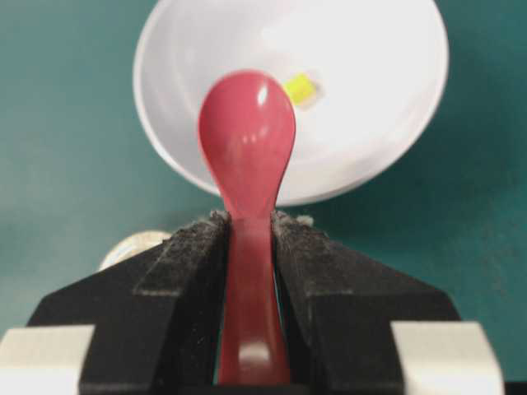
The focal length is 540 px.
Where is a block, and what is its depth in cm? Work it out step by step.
Pixel: (301, 88)
Endpoints: (293, 78), (307, 99)
Apparent size = sqrt((307 - 293)^2 + (99 - 78)^2) = 25 px
Actual size ≈ 1.5 cm
Depth = focal length * actual size / apparent size = 540 * 1.5 / 25 = 32.4 cm
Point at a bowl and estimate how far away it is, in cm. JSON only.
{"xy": [371, 99], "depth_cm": 29.8}
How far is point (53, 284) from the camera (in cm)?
32.1
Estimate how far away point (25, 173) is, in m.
0.347
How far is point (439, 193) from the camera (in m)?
0.298
